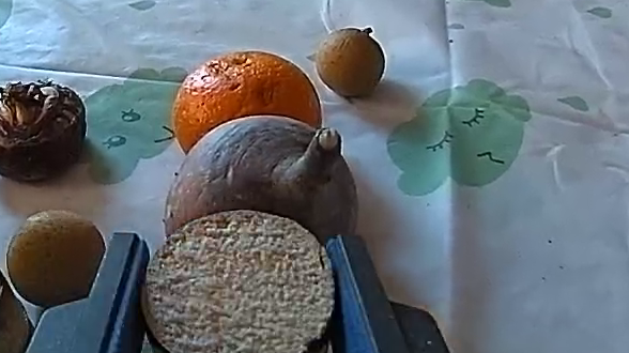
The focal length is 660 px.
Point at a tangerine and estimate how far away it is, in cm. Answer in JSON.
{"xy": [232, 85], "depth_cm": 19.5}
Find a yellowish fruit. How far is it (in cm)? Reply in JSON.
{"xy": [351, 61], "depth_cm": 23.8}
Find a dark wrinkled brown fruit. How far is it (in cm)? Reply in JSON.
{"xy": [36, 123], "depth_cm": 20.8}
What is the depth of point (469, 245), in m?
0.18
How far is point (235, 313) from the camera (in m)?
0.10
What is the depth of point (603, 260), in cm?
16.6
